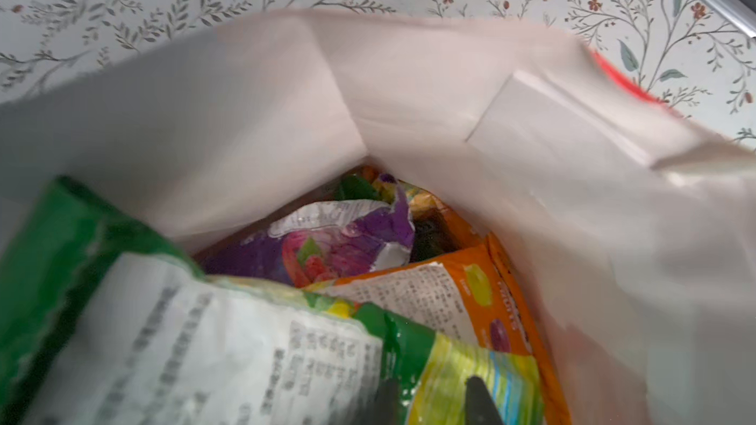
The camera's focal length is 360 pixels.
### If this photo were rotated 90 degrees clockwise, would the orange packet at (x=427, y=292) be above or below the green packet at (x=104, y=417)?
below

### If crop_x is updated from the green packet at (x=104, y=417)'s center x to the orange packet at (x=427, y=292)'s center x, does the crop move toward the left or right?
right

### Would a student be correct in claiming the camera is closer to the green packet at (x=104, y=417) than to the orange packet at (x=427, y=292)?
yes

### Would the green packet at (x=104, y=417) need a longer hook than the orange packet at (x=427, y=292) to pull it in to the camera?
no

